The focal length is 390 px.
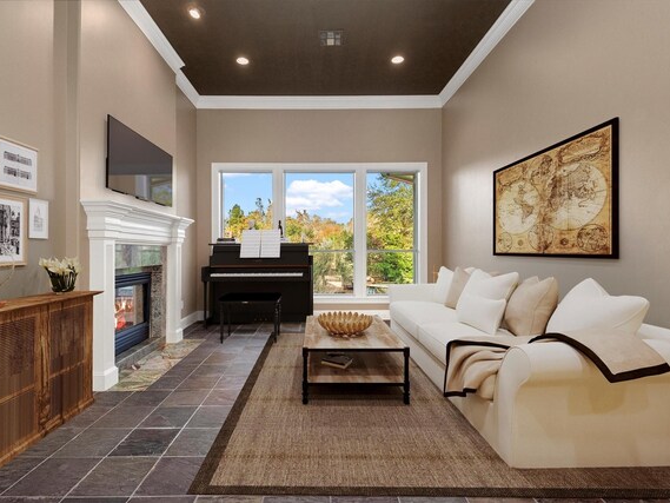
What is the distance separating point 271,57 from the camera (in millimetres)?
4389

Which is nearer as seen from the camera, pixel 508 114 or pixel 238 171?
pixel 508 114

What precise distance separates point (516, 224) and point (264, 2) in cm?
301

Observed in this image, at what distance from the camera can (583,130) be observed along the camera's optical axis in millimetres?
2775

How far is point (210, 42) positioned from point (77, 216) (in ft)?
7.92

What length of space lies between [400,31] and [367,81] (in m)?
1.19

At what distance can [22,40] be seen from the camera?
7.85 feet

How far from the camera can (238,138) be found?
5.61 meters

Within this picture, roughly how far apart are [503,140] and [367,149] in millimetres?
2204

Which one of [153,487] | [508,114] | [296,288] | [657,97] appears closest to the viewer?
[153,487]

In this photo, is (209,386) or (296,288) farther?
(296,288)

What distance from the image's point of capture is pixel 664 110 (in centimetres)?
214

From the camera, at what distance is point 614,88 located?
2492 mm

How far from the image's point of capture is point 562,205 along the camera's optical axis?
3.00 meters

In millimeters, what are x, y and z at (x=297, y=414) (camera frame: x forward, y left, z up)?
(2463, 240, -1025)

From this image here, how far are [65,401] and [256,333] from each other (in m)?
2.51

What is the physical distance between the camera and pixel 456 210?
5253 millimetres

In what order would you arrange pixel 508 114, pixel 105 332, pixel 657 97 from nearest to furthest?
1. pixel 657 97
2. pixel 105 332
3. pixel 508 114

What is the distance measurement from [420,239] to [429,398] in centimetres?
341

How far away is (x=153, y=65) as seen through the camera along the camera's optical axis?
3874 millimetres

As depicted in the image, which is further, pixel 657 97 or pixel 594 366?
pixel 657 97

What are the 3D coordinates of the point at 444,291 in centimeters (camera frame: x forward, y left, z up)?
(433, -119, -44)

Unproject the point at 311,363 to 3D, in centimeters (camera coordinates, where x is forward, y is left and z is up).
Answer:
(297, 18, -85)
